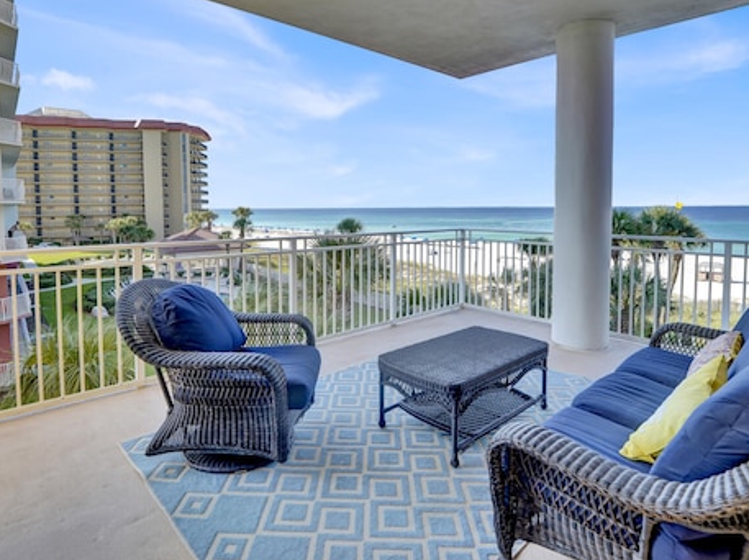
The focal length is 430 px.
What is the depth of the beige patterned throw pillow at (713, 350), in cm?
169.7
